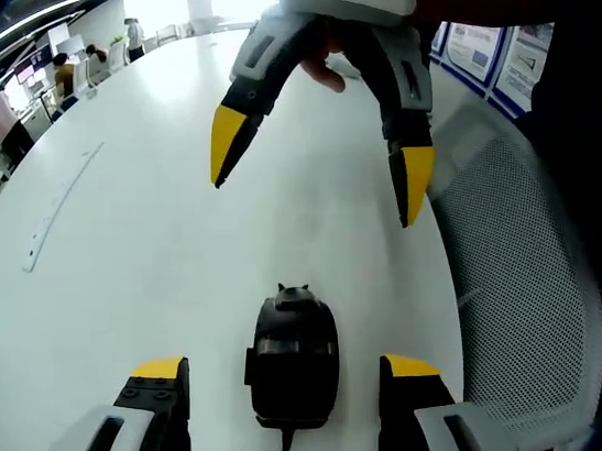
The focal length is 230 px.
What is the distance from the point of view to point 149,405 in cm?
5.0

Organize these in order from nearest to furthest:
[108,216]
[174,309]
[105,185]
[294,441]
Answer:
1. [294,441]
2. [174,309]
3. [108,216]
4. [105,185]

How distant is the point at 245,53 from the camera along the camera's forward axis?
114 millimetres

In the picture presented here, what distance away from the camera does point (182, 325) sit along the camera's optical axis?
0.558 feet

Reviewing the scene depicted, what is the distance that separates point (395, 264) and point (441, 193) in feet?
0.550

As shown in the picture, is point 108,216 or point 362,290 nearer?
point 362,290

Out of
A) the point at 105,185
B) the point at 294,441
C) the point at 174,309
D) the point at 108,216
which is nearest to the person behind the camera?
the point at 294,441

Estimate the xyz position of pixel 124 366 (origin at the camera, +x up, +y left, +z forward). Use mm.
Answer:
(-124, 161, 136)

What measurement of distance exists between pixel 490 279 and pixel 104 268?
0.443 metres

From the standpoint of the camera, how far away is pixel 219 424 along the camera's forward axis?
0.125 metres

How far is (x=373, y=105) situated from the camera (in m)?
0.439

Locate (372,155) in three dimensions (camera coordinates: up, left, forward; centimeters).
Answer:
(10.5, -10.5, 32.4)

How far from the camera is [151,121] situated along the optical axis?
1.194 ft

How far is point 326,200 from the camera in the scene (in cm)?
26.3

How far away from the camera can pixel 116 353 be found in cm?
14.2

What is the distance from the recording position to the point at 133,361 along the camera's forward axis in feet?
0.465

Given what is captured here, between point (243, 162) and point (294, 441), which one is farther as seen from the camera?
point (243, 162)

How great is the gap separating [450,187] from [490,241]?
0.346 ft

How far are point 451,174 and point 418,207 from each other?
234mm

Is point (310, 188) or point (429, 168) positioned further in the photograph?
point (310, 188)

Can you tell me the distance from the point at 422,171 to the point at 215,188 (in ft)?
0.729

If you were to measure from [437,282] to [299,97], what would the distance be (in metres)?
0.410

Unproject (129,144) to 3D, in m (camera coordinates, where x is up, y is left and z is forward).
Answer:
(0.154, 0.307, 0.320)
